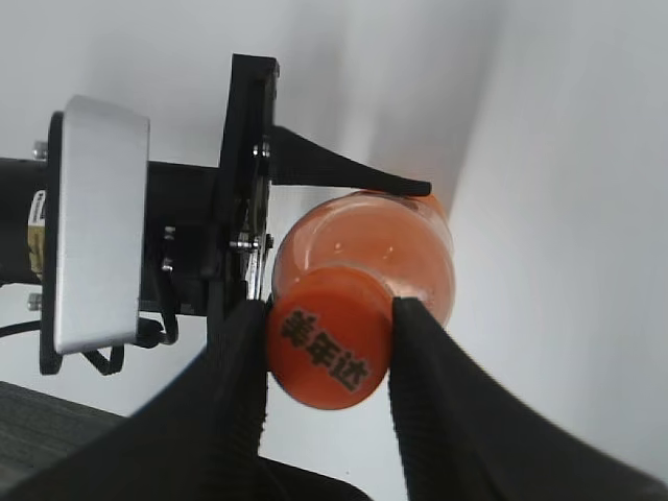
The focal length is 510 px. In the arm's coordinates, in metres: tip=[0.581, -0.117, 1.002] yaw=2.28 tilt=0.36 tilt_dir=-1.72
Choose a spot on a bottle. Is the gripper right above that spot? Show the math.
Bottle: pixel (370, 247)
Spot straight below the gripper: (331, 338)
Offset right in the picture: about 0.004 m
Offset up in the picture: about 0.015 m
Picture right, in the arm's axes = (cos(yaw), sin(yaw)) = (cos(2.28), sin(2.28)) = (-0.651, 0.759)
Picture up, in the arm's axes = (-sin(yaw), cos(yaw)) = (-0.759, -0.651)
Move = offset right * picture right + offset up * picture up = 0.004 * (-0.651, 0.759) + 0.015 * (-0.759, -0.651) = (-0.014, -0.007) m
New position = tip + move = (0.581, -0.117) + (-0.014, -0.007) = (0.567, -0.124) m
Length of the move = sqrt((-0.014)^2 + (-0.007)^2) = 0.016 m
Lined up (within 0.02 m)? 0.016 < 0.02, so yes
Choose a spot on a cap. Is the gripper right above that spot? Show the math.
Cap: pixel (330, 326)
Spot straight below the gripper: (331, 338)
Offset right in the picture: about 0.002 m
Offset up in the picture: about 0.005 m
Picture right, in the arm's axes = (cos(yaw), sin(yaw)) = (cos(2.28), sin(2.28)) = (-0.651, 0.759)
Picture up, in the arm's axes = (-sin(yaw), cos(yaw)) = (-0.759, -0.651)
Move = offset right * picture right + offset up * picture up = 0.002 * (-0.651, 0.759) + 0.005 * (-0.759, -0.651) = (-0.005, -0.002) m
New position = tip + move = (0.581, -0.117) + (-0.005, -0.002) = (0.576, -0.119) m
Length of the move = sqrt((-0.005)^2 + (-0.002)^2) = 0.005 m
Lined up (within 0.02 m)? 0.005 < 0.02, so yes
